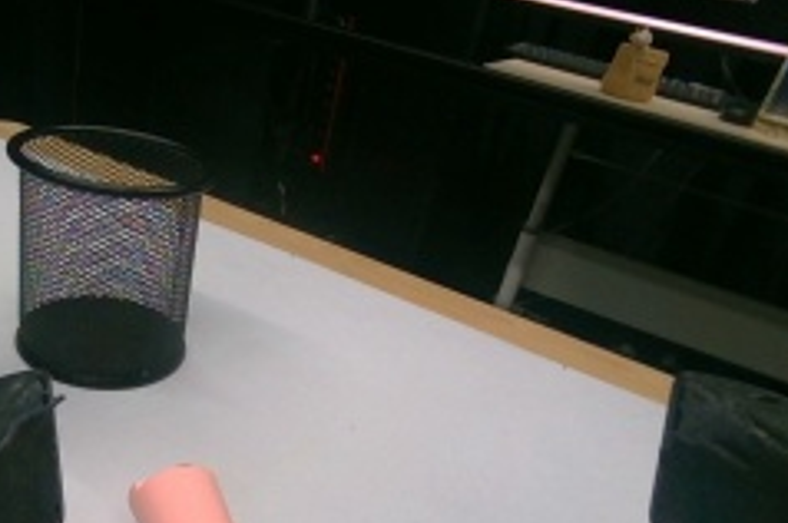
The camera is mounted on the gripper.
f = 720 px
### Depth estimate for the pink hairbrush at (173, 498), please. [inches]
8.9 inches

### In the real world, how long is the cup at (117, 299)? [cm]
12.3 centimeters

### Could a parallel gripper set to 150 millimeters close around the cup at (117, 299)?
Yep

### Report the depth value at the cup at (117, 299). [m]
0.315 meters

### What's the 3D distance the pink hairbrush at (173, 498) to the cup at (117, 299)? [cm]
11.9 centimeters

